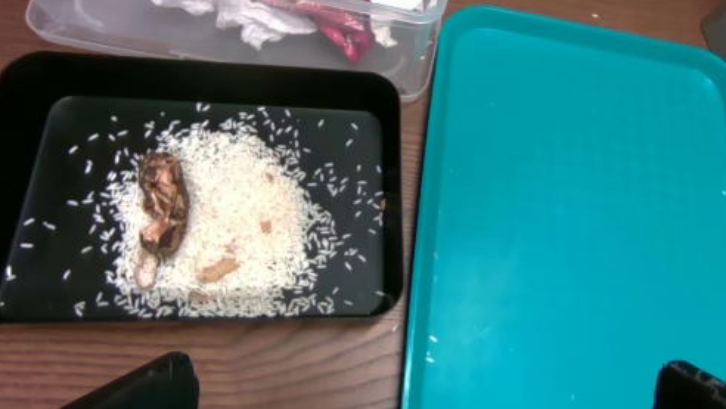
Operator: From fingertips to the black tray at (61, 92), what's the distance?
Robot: 39.2cm
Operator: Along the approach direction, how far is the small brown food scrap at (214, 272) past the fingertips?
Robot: 20.2cm
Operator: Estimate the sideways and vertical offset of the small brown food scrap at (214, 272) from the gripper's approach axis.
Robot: left: 14.4cm / down: 10.9cm
